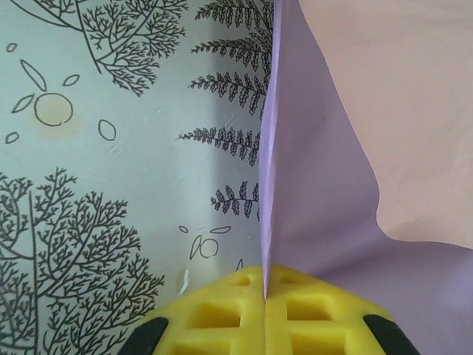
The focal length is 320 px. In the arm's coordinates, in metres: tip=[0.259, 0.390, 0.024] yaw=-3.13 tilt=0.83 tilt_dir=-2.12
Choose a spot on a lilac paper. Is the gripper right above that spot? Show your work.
Lilac paper: pixel (450, 296)
Spot straight below the gripper: (249, 277)
Gap right in the picture ≈ 0.110 m
Gap up in the picture ≈ -0.017 m
Picture right, in the arm's axes = (cos(yaw), sin(yaw)) = (cos(-3.13), sin(-3.13)) = (-1.000, -0.012)
Picture up, in the arm's axes = (-sin(yaw), cos(yaw)) = (0.012, -1.000)
Move = gap right × picture right + gap up × picture up = 0.110 × (-1.000, -0.012) + (-0.017) × (0.012, -1.000) = (-0.110, 0.016) m
Target = tip + move = (0.259, 0.390) + (-0.110, 0.016) = (0.149, 0.406) m
Length of the move = √((-0.110)² + 0.016²) = 0.111 m
Lined up (within 0.02 m)? 0.111 ≥ 0.02, so no
